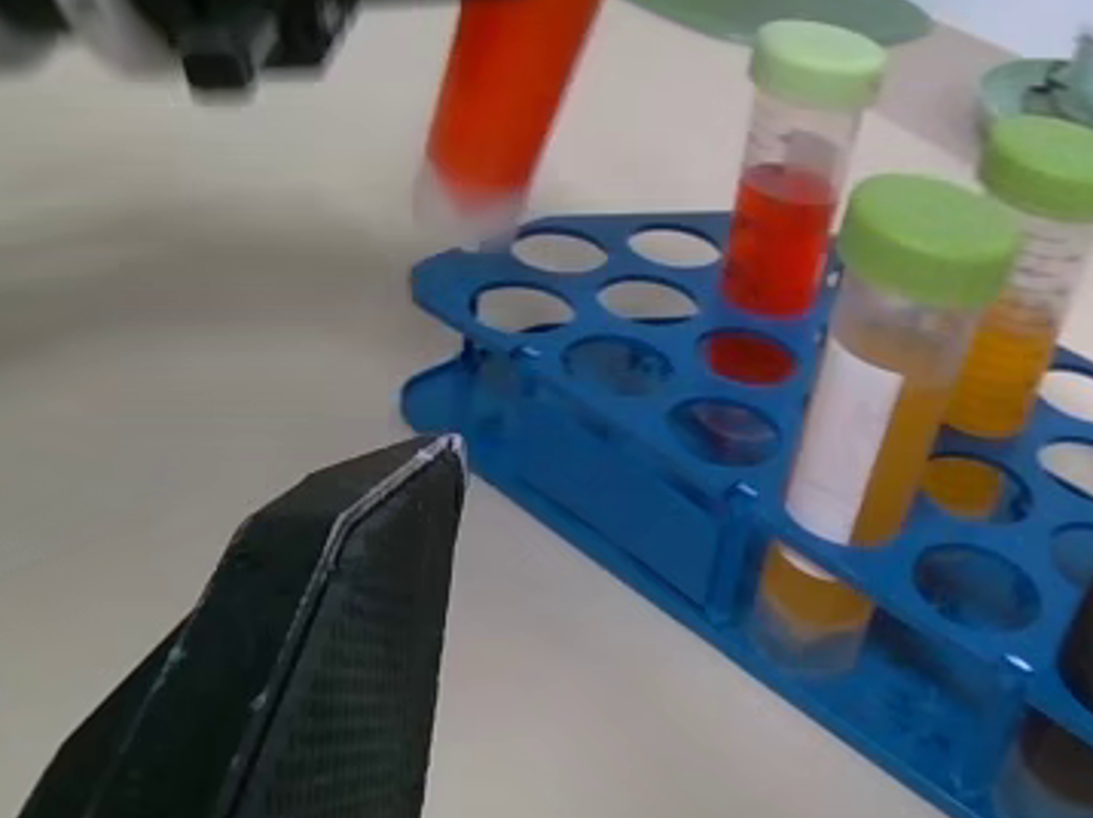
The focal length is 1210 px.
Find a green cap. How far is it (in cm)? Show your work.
Pixel: (926, 239)
Endpoints: (846, 209), (1009, 270)
Span in pixels = sqrt((1009 - 846)**2 + (270 - 209)**2) = 174 px
Physical span ~ 3.2 cm
Depth = focal length * physical span / span in pixels = 1210 * 3.2 / 174 = 22.3 cm
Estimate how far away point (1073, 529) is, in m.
0.28
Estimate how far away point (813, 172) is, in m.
0.31
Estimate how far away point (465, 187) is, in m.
0.30
